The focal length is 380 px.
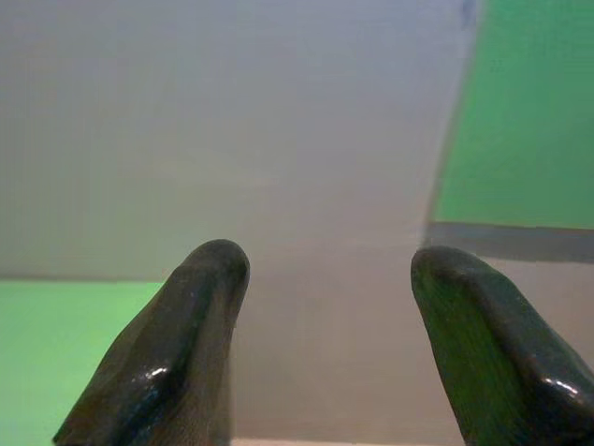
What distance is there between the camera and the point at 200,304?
0.07 meters

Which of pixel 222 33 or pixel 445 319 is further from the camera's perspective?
pixel 222 33

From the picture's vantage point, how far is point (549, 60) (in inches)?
12.71

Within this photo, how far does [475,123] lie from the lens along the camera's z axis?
360mm

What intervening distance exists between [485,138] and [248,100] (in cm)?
23.2

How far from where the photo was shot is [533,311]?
67 mm

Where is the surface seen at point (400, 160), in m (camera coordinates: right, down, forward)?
(0.106, -0.064, 0.390)

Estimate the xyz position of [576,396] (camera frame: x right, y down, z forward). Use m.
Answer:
(0.040, 0.025, 0.054)

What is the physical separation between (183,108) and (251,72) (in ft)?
0.24

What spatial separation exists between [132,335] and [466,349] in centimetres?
6.1

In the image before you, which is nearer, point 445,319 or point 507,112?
point 445,319

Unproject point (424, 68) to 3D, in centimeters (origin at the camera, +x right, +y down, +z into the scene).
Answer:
(11.2, -13.6, 33.5)

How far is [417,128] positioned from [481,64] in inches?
2.96

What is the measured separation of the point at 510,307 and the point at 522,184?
389 millimetres

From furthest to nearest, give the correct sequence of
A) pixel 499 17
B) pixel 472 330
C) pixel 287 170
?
1. pixel 287 170
2. pixel 499 17
3. pixel 472 330

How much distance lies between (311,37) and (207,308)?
309 mm

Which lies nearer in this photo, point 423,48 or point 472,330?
point 472,330

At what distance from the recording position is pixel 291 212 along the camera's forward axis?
1.425 ft

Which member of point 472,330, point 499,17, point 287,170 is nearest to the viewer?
point 472,330

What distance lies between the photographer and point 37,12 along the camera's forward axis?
1.042ft

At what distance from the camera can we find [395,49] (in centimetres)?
32.6

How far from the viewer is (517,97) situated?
0.34 m

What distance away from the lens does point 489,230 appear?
0.44m
